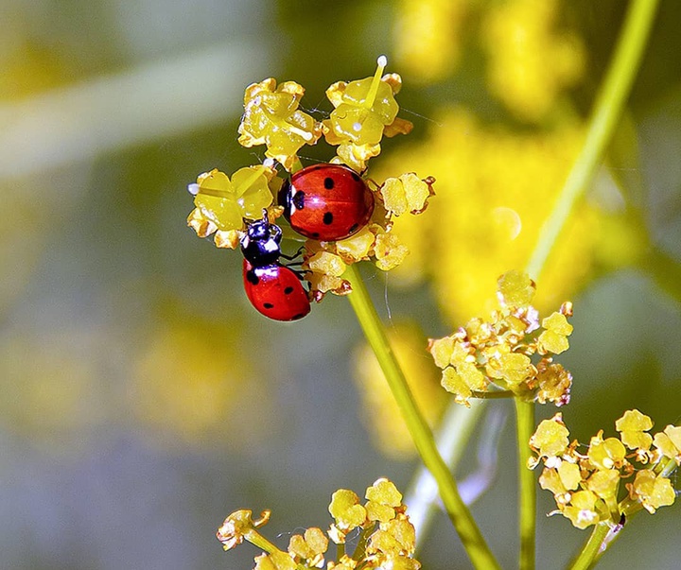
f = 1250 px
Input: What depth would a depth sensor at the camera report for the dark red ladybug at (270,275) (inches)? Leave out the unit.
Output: 3.4
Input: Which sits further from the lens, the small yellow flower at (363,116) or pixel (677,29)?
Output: pixel (677,29)
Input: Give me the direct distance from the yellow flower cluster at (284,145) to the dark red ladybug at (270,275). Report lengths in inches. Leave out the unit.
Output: 0.5
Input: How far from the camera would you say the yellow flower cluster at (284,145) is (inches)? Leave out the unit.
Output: 3.0
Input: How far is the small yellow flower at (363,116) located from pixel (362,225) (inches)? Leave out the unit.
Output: 0.3
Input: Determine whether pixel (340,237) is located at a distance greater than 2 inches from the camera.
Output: Yes
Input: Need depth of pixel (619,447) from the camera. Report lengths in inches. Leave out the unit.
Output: 3.0
